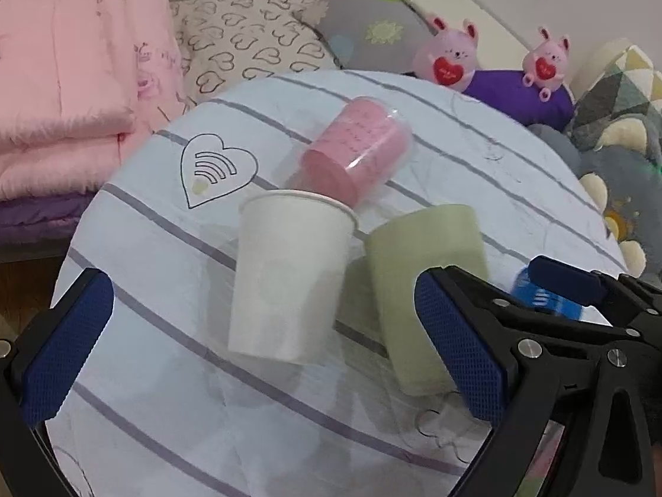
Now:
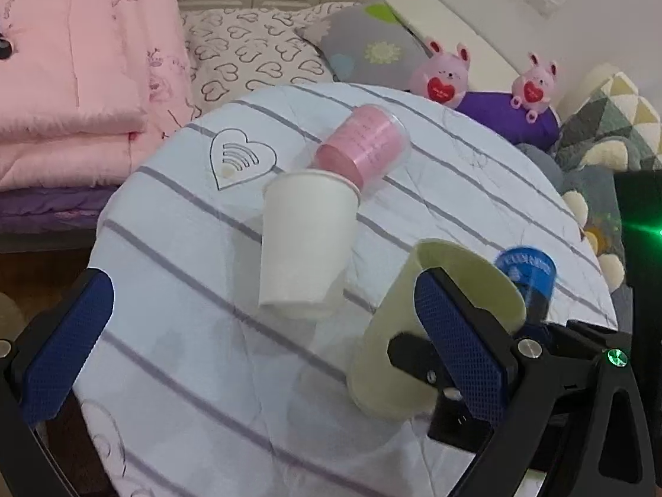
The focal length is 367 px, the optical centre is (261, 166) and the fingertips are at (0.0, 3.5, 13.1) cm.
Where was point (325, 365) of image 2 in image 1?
[311, 412]
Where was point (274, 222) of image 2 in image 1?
[249, 254]
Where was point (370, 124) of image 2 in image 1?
[366, 121]
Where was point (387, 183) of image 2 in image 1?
[389, 188]
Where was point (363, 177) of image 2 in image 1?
[358, 186]
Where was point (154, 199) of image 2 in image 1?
[118, 222]
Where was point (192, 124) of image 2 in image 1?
[163, 130]
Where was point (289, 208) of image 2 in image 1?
[265, 237]
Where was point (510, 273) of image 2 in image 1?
[535, 298]
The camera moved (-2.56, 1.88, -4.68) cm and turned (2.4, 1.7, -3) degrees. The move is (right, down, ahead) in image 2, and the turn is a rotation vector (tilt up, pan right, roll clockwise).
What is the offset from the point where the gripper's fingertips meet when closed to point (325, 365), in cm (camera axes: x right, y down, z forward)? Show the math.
In image 1: (311, 412)
Lens distortion: too large to triangulate
Depth ≈ 22.1 cm
Right of the camera ≈ 4.4 cm
Down from the camera ≈ 13.6 cm
Offset = (right, down, depth) - fingertips = (4.4, 13.6, 22.1) - (0.0, 3.5, 13.1) = (4.4, 10.1, 9.0) cm
Between the fingers? no
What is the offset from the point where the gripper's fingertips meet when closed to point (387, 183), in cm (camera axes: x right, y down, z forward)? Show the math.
In image 1: (389, 188)
Lens distortion: small
Without the rotation = (389, 188) rotated by (-2.4, -1.7, 3) degrees = (376, 210)
Shift in y = 210 - 183 = 27 px
Pixels from centre = 210 - 166 = 44 px
Depth = (focal length * move down - pixels from centre * move ahead) / shift = (367 * 1.88 - 44 * (-4.68)) / 27 = (689.96 - (-205.92)) / 27 = 895.88 / 27 = 33.2 cm
Right of the camera ≈ 11.9 cm
Down from the camera ≈ 1.7 cm
Offset = (right, down, depth) - fingertips = (11.9, 1.7, 33.2) - (0.0, 3.5, 13.1) = (11.9, -1.8, 20.1) cm
Between the fingers? no
